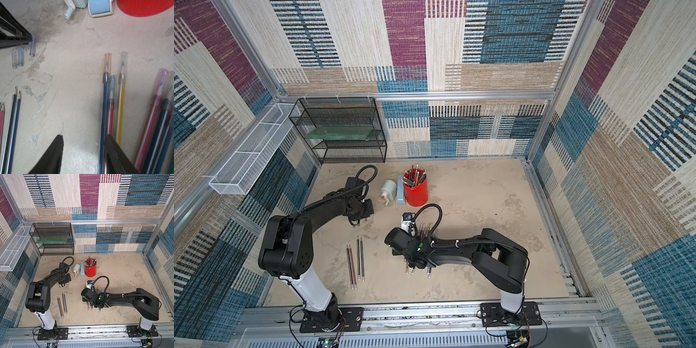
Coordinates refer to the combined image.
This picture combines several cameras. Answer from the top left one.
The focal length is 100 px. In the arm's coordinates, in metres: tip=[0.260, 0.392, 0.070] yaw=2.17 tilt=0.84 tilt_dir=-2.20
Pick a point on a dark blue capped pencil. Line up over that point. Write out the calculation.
Dark blue capped pencil: at (103, 105)
Going straight down, the gripper lands at: (97, 134)
Gap right in the picture: about 0.013 m
Gap up in the picture: about 0.039 m
Picture right, in the arm's axes = (cos(yaw), sin(yaw)) = (cos(2.17), sin(2.17)) = (-0.564, 0.826)
Picture up, in the arm's axes = (-sin(yaw), cos(yaw)) = (-0.826, -0.564)
Move = gap right * picture right + gap up * picture up = 0.013 * (-0.564, 0.826) + 0.039 * (-0.826, -0.564) = (-0.040, -0.011) m
Goal = tip + move = (0.260, 0.392) + (-0.040, -0.011) = (0.220, 0.381) m
Length of the move = sqrt((-0.040)^2 + (-0.011)^2) = 0.041 m
Lined up before the move (within 0.02 m)? 0.041 >= 0.02, so no
